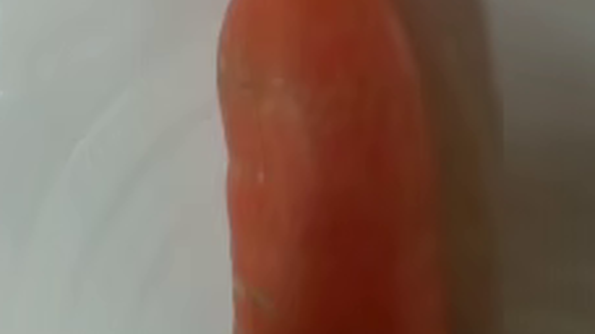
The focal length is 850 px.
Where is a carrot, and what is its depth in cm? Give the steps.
Pixel: (340, 288)
Endpoints: (232, 234), (433, 227)
Apparent size = √((433 - 232)² + (234 - 227)²) = 201 px
Actual size ≈ 1.8 cm
Distance from the camera = focal length · actual size / apparent size = 850 · 1.8 / 201 = 7.6 cm
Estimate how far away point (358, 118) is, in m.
0.074
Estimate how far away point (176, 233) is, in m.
0.090
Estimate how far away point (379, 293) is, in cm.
7.5
